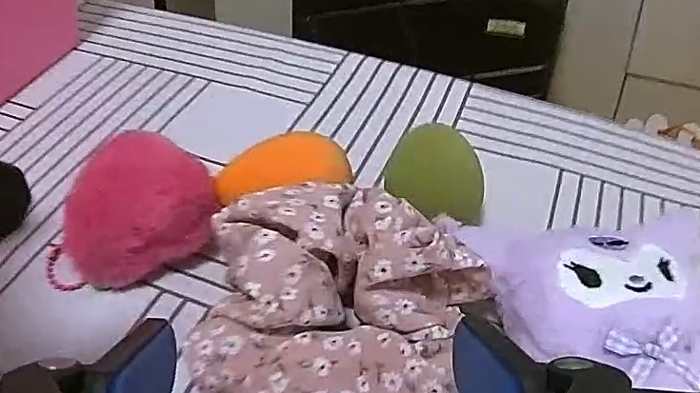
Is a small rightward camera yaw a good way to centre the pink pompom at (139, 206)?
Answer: no
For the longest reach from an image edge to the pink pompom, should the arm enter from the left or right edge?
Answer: right
